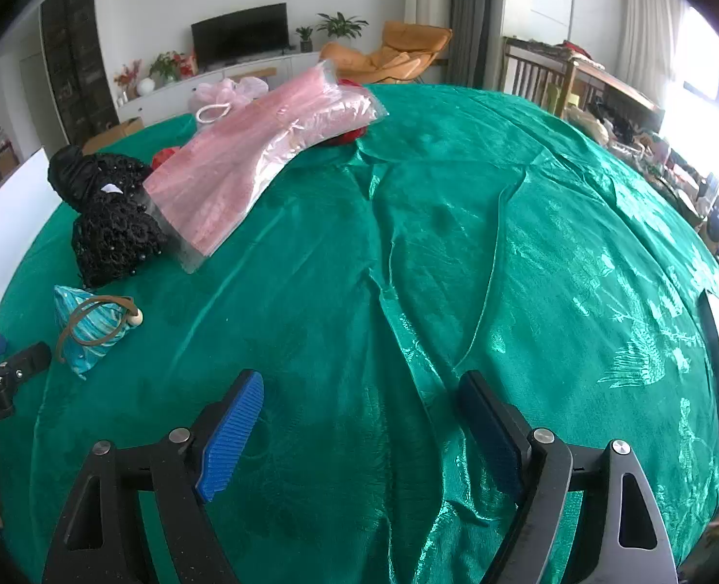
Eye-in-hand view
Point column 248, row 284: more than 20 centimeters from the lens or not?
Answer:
Nope
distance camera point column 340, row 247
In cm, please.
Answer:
17.2 centimeters
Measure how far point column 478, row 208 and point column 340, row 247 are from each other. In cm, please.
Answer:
10.8 centimeters
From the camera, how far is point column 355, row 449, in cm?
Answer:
10.2 centimeters
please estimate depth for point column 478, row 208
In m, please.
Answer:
0.200 meters
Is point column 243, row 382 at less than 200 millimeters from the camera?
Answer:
Yep
